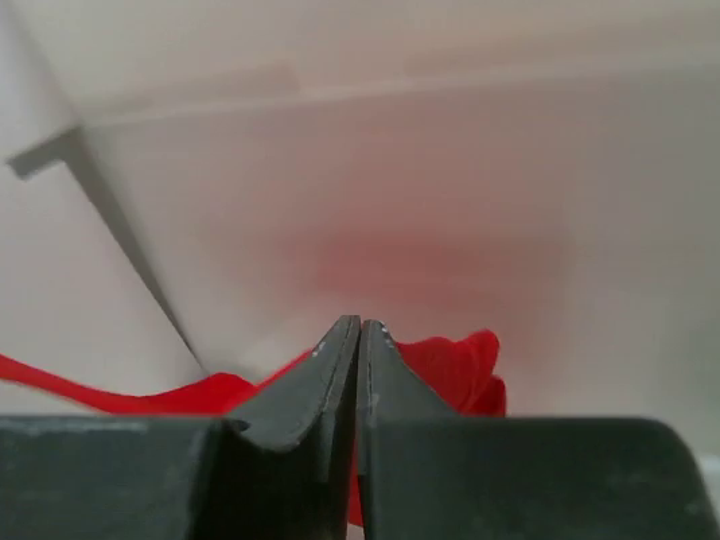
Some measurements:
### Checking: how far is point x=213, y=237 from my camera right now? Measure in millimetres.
about 798 mm

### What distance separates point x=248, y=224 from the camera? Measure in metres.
about 0.742 m

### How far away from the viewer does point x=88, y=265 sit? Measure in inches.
about 34.6 in

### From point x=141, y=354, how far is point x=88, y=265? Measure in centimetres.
about 19.6 cm

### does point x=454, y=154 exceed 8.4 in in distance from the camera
yep

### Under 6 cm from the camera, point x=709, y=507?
yep

